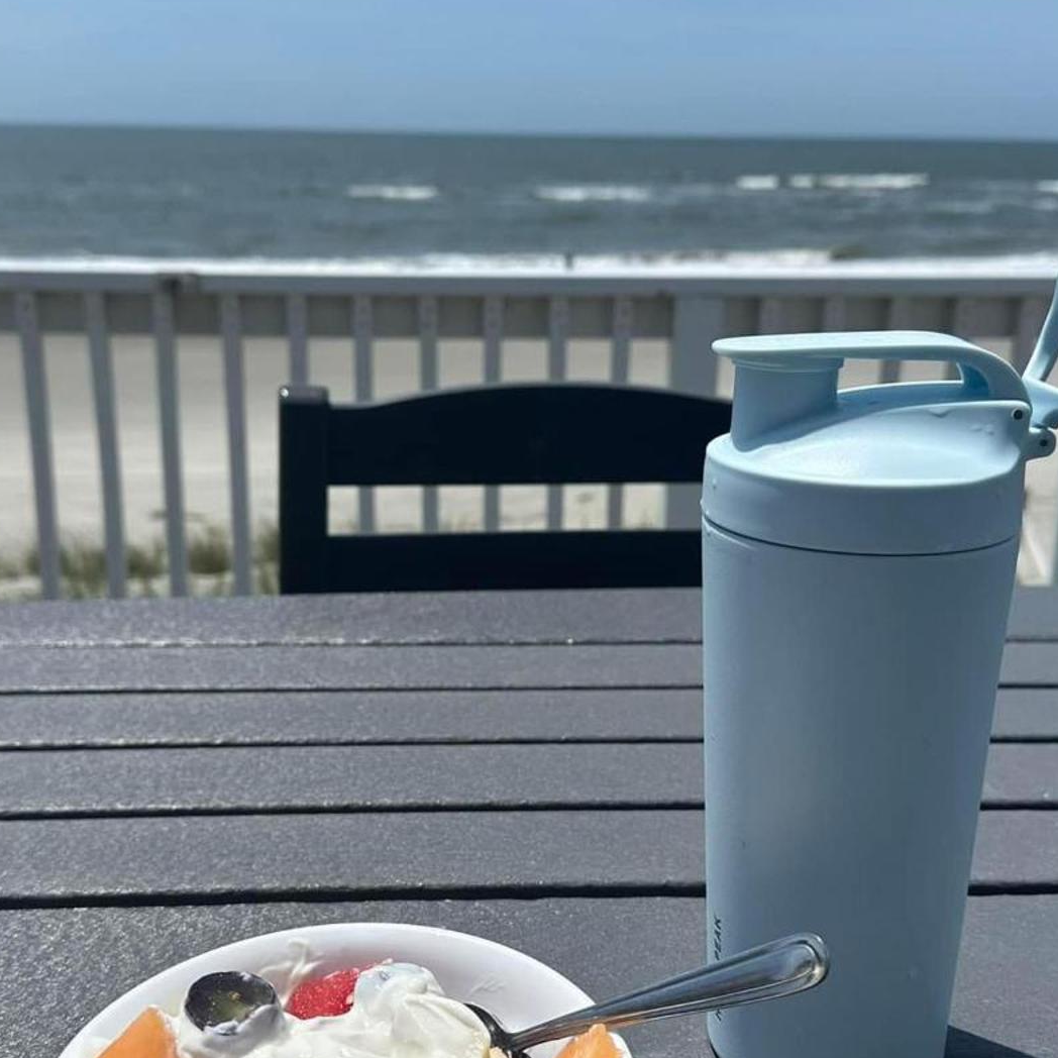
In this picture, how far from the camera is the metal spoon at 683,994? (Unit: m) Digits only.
0.452
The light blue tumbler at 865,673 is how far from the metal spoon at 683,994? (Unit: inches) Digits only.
3.9
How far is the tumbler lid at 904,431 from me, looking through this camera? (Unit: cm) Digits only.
45.4
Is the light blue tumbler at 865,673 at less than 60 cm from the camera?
yes
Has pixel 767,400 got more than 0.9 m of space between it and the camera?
no
